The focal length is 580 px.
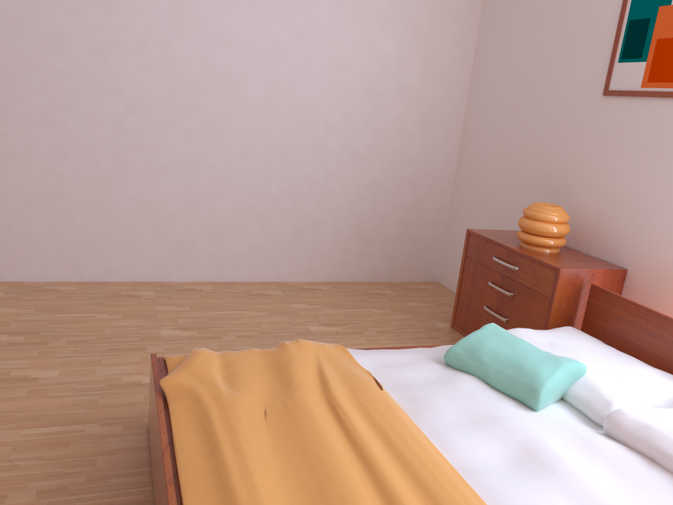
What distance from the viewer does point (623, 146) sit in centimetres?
290

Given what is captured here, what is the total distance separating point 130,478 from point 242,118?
242 cm

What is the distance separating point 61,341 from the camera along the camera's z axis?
9.21 ft

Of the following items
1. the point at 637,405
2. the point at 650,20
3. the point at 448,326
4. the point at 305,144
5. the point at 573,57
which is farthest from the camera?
the point at 305,144

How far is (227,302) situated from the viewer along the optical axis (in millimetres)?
3571

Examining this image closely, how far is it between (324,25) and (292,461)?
297 centimetres

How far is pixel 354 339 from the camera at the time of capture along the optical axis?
3.24 metres

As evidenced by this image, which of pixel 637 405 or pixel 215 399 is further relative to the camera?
pixel 637 405

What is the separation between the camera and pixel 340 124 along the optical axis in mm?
3946

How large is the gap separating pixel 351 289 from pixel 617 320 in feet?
6.25

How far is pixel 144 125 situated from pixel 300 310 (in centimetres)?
146

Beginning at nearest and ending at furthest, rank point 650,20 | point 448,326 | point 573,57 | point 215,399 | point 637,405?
point 215,399, point 637,405, point 650,20, point 573,57, point 448,326

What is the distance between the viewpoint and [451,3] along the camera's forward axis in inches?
157

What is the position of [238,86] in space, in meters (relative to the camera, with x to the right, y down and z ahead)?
(-0.61, -1.04, 3.65)

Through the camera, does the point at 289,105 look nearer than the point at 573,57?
No

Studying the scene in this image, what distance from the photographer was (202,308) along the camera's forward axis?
11.2 feet

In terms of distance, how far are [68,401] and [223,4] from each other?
243 cm

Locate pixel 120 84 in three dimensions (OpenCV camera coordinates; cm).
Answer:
(-127, -99, 343)

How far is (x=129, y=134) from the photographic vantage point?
352 cm

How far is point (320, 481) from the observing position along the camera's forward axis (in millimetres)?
1450

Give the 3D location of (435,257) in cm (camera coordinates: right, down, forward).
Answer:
(76, 4, 448)

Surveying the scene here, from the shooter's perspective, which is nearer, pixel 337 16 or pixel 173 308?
pixel 173 308

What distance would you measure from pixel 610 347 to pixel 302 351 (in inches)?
52.3
